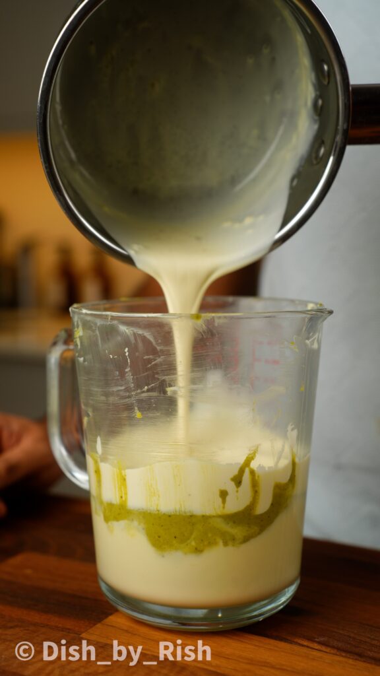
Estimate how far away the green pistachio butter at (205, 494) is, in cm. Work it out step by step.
Edges: (90, 492), (296, 482)
Physical size ≈ 14.3 cm
Apparent size = √((296 - 90)² + (492 - 482)²) = 206 px
Focal length ≈ 710 px
Distance = focal length × physical size / apparent size = 710 × 14.3 / 206 = 49.3 cm
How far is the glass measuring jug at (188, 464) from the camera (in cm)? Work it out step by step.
Edges: (206, 298), (204, 629)
Physical size ≈ 23.0 cm
Apparent size = √((206 - 204)² + (629 - 298)²) = 331 px
Distance = focal length × physical size / apparent size = 710 × 23.0 / 331 = 49.3 cm
